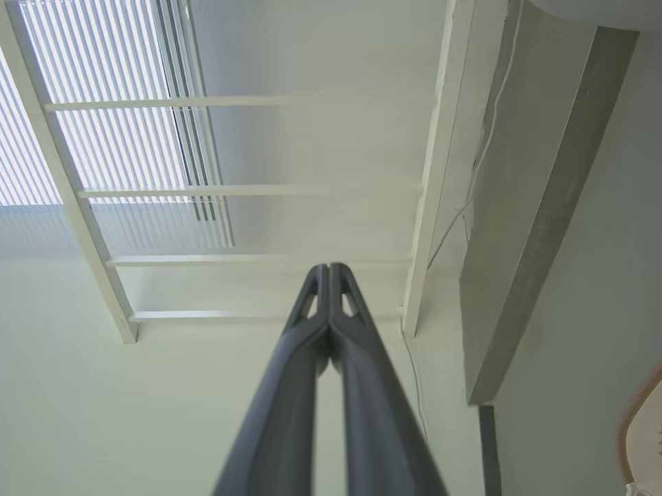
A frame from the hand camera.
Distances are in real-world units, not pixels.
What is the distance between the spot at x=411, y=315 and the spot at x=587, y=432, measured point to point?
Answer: 18.1 inches
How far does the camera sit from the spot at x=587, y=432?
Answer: 24.8 inches
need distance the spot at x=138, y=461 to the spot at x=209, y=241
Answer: 26.7 inches
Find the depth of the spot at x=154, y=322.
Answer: 41.4 inches
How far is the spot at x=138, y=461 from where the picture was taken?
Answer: 36.5 inches
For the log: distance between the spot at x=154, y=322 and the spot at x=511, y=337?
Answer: 40.7 inches
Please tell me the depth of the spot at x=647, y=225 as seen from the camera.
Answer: 20.1 inches
